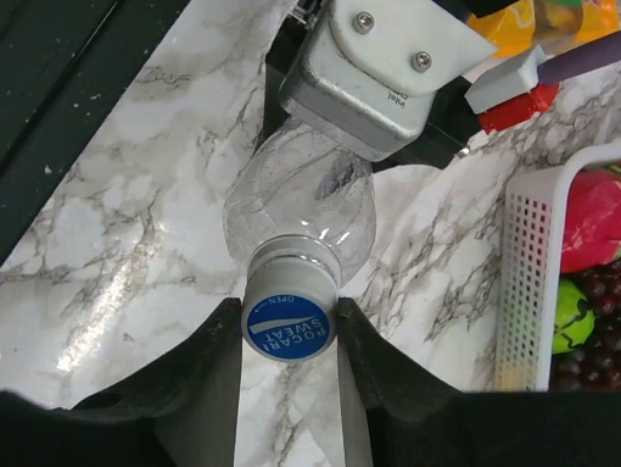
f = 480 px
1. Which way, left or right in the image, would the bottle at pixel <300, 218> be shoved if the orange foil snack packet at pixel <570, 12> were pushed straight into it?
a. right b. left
b
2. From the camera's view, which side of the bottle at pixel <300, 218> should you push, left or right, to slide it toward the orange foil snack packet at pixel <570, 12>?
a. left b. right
a
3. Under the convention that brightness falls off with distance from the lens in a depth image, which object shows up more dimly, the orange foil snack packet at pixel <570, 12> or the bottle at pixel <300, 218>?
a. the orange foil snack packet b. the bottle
a
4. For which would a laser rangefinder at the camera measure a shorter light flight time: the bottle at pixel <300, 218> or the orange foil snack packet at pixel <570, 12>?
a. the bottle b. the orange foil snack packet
a
